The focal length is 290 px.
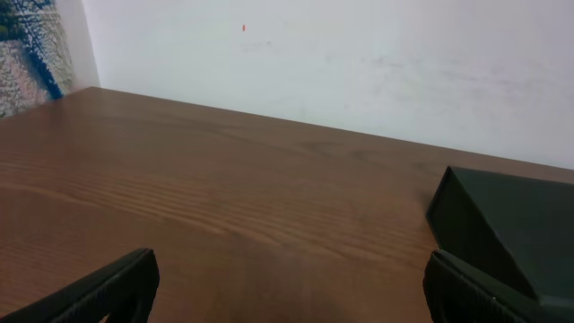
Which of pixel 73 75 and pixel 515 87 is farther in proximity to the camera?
pixel 73 75

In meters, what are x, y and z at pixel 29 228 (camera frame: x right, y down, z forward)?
(-0.275, 0.070, 0.306)

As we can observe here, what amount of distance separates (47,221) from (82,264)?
0.085 m

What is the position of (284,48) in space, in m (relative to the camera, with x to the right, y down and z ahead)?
(-0.008, -0.224, 0.573)

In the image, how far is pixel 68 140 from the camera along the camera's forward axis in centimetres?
46.5

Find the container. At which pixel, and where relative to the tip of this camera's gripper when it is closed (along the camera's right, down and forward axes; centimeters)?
[507, 223], offset (21.0, 2.5, 18.0)

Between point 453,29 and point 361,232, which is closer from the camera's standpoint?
point 361,232

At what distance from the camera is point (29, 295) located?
24.6cm

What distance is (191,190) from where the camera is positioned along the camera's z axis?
1.287ft

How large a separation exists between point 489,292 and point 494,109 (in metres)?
0.639

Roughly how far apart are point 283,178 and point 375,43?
318mm

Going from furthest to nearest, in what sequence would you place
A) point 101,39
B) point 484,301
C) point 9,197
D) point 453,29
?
point 101,39 → point 453,29 → point 9,197 → point 484,301

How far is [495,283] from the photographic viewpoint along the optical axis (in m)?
0.070

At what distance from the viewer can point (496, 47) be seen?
52.0 centimetres

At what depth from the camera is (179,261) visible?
294 millimetres

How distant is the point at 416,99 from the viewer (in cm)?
58.4

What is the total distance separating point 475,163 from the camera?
571mm

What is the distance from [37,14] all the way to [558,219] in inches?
34.08
